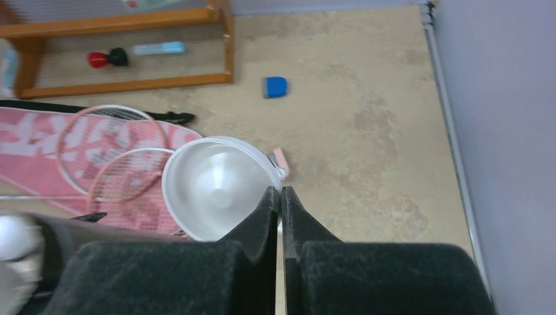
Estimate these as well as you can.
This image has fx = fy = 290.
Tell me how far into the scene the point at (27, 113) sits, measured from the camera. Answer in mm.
619 millimeters

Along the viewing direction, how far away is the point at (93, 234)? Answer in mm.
204 millimeters

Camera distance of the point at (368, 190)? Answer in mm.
544 millimeters

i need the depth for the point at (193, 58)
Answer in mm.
661 millimeters

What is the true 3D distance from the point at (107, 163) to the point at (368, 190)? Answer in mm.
526 millimeters

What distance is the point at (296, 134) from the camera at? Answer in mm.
588 millimeters

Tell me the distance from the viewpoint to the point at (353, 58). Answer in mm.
639 millimeters

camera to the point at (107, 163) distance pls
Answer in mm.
579 millimeters

